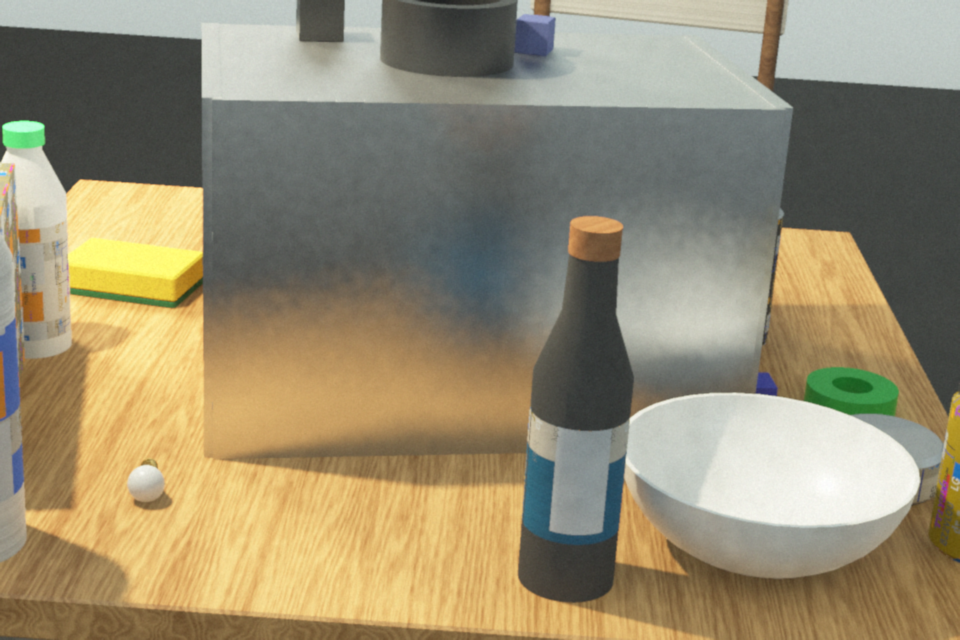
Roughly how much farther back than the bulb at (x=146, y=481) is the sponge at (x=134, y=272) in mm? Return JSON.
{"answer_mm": 329}

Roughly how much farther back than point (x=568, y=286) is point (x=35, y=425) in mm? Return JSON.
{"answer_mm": 232}

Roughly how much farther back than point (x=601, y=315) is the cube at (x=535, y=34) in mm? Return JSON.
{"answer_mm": 280}

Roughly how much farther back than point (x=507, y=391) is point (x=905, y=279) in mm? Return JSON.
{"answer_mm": 2519}

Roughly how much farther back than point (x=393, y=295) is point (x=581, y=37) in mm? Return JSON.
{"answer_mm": 180}

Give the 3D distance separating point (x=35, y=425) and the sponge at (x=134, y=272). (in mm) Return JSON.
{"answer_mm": 250}

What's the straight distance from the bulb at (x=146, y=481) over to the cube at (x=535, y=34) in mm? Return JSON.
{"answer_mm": 437}

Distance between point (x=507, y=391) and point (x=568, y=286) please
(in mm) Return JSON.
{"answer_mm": 229}

